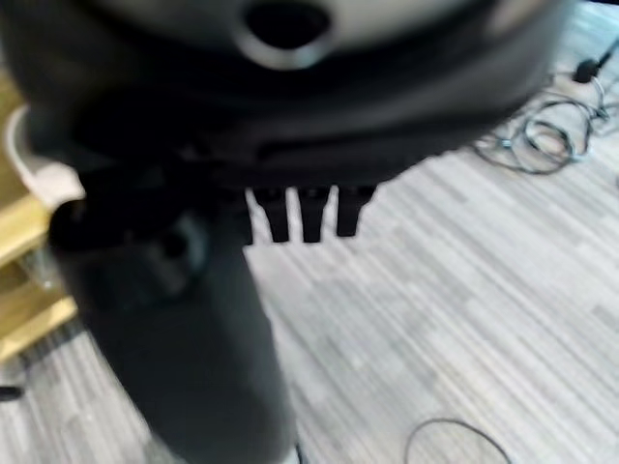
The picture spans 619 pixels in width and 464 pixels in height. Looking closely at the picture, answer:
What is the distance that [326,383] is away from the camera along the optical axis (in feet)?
1.779

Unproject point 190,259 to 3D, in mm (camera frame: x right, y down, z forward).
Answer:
(-25, 4, 63)

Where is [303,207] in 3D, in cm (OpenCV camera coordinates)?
(-0.2, -1.4, 11.7)

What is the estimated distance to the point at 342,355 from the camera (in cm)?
56.2

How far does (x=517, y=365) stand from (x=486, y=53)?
0.656 meters

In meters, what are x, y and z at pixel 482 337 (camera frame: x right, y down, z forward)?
(0.338, 0.187, 0.562)

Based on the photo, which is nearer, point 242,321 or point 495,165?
point 242,321

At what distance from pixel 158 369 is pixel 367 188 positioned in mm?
80

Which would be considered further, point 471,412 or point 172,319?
point 471,412

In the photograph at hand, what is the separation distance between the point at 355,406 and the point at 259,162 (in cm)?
56.7

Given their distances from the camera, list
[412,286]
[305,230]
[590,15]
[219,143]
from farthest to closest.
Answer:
1. [590,15]
2. [412,286]
3. [305,230]
4. [219,143]

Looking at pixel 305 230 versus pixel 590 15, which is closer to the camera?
pixel 305 230

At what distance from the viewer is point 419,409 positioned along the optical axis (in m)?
0.516

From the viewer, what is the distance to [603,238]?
0.630 metres

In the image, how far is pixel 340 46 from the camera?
0.176ft

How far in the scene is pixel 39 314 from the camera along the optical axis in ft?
1.627

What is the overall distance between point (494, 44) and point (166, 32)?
0.195ft

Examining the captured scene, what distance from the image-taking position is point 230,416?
8.5 centimetres

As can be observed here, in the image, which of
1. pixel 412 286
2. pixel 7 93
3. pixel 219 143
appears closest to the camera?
pixel 219 143

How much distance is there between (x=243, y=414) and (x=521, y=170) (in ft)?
2.840

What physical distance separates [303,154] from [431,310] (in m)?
0.607

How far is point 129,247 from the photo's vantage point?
56 mm

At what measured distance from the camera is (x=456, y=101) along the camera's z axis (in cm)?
5.8
